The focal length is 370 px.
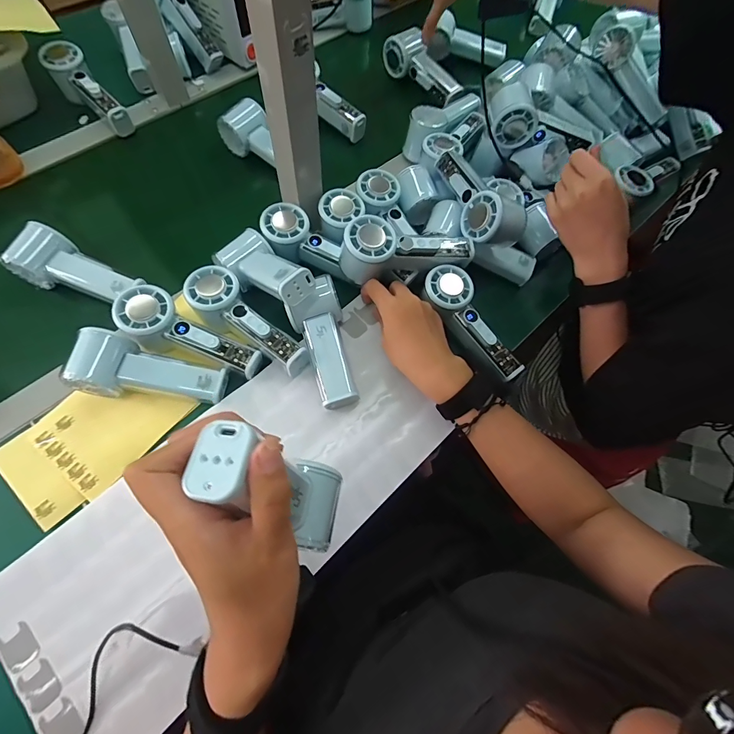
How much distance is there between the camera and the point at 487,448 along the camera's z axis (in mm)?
383

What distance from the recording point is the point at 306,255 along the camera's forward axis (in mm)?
465

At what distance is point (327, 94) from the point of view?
56.9 cm

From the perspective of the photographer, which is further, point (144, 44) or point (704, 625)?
point (144, 44)

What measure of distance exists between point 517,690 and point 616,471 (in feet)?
2.060

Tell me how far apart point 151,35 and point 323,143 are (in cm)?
26.4

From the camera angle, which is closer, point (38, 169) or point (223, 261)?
point (223, 261)

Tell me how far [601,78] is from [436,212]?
0.337 metres

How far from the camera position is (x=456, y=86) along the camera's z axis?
1.979 ft

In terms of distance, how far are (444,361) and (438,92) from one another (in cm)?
51.5

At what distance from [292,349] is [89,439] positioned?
232 millimetres

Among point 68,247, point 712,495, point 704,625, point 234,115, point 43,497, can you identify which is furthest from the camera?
point 712,495

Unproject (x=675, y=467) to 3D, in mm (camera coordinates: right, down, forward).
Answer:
(974, 316, 1174)

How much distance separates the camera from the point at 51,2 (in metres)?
1.601

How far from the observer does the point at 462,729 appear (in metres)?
0.213

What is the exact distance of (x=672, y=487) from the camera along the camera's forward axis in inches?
45.67

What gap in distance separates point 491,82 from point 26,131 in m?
0.734

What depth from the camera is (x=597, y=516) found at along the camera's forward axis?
334 mm

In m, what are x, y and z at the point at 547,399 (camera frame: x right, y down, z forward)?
(0.308, 0.056, 0.635)

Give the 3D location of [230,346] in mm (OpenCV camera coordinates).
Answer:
(-150, -23, 408)

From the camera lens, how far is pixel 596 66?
0.542 m

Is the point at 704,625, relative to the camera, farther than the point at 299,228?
No

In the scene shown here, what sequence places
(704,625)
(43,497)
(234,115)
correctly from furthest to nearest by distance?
(234,115) > (43,497) > (704,625)
